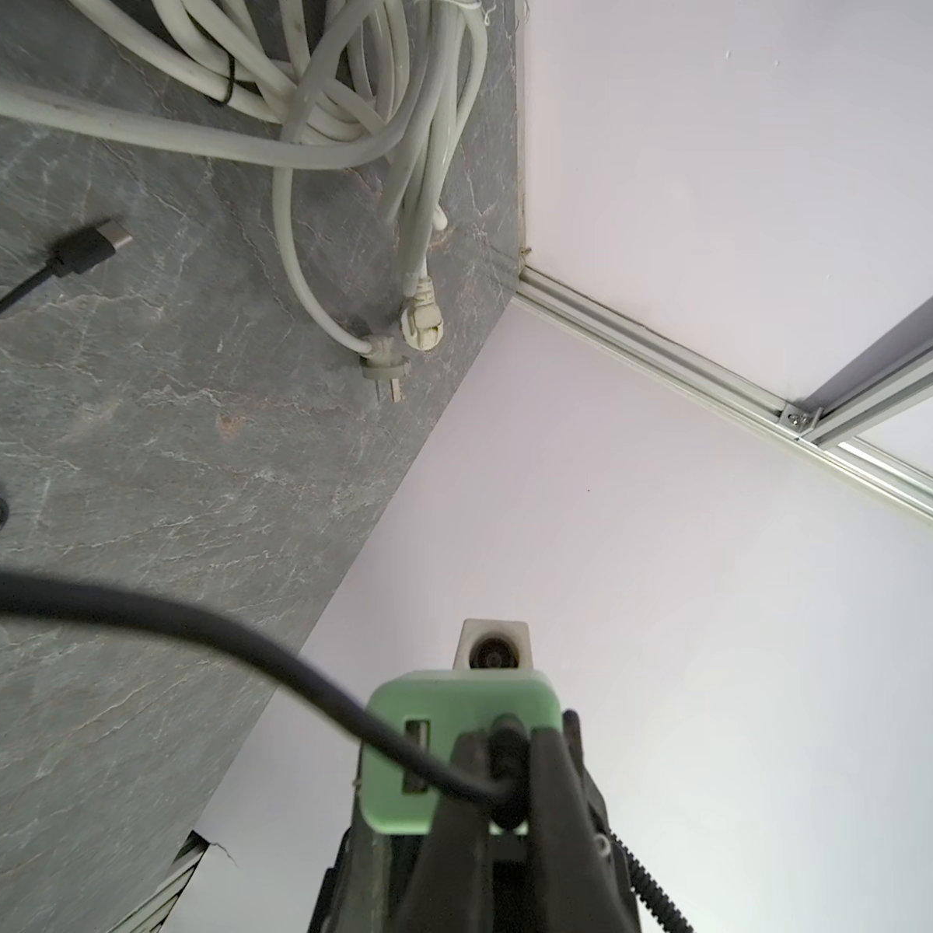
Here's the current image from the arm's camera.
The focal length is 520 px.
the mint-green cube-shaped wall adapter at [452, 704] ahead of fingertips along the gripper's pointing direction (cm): 0.7
